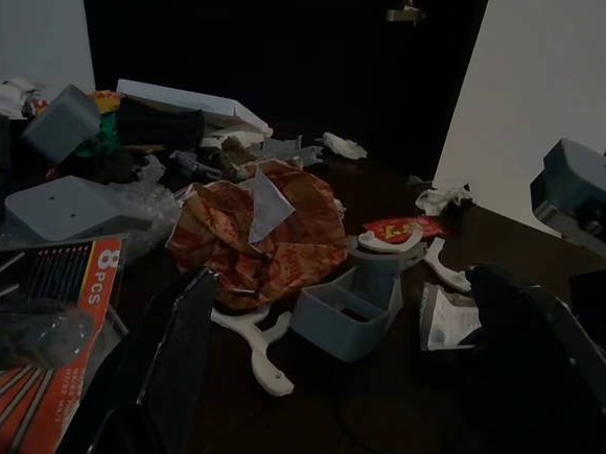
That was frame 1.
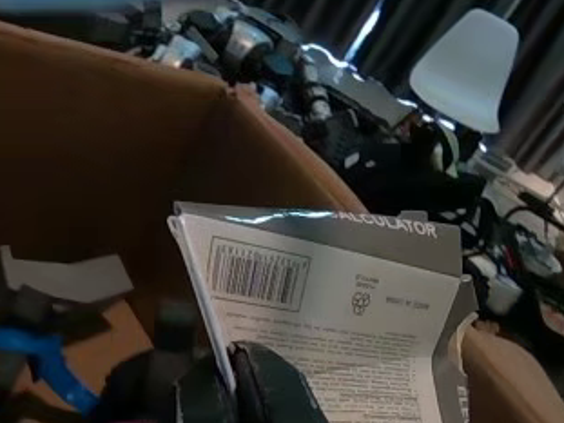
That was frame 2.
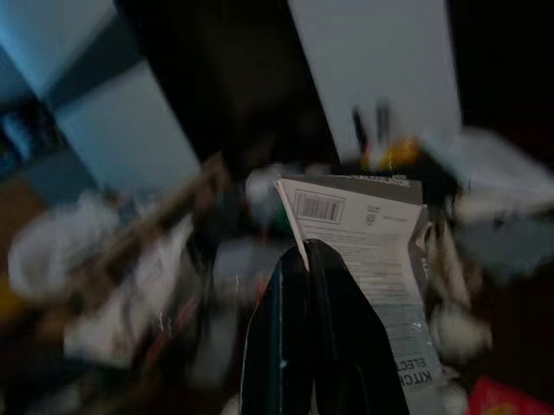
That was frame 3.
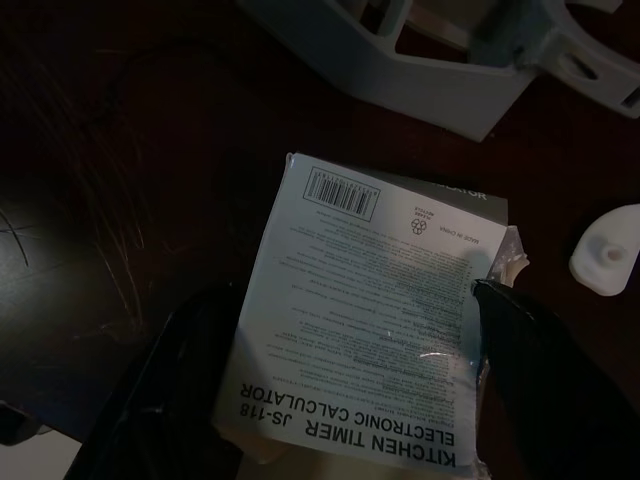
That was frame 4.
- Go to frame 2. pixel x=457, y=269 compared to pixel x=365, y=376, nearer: pixel x=365, y=376
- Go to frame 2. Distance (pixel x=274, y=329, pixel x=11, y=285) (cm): 31.7
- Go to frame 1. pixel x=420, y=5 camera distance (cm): 103.6
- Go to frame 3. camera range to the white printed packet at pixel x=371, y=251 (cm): 14.0
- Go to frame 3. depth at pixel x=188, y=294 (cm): 50.0
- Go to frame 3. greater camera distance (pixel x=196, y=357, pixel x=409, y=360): pixel x=196, y=357
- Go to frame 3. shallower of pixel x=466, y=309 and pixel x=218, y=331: pixel x=466, y=309
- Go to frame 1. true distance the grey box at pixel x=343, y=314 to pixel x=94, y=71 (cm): 71.9
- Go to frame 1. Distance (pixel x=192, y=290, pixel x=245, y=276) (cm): 21.1
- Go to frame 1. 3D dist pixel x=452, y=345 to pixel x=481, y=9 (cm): 92.4
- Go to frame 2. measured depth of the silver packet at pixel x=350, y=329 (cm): 14.3
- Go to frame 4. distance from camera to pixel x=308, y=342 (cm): 9.3
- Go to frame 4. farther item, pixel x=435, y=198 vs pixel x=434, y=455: pixel x=435, y=198
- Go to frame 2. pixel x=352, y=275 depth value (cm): 14.4
